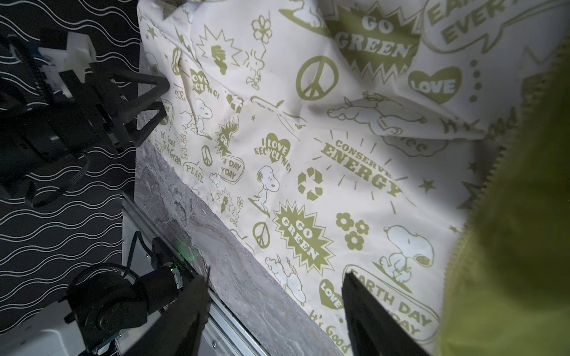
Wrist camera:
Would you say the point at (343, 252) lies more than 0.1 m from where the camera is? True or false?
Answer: true
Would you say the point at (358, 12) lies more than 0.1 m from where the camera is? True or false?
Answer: true
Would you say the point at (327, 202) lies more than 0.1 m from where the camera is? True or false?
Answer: true
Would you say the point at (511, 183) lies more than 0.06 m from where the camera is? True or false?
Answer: true
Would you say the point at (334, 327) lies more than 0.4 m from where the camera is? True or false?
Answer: false
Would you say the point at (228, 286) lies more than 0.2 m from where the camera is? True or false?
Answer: true
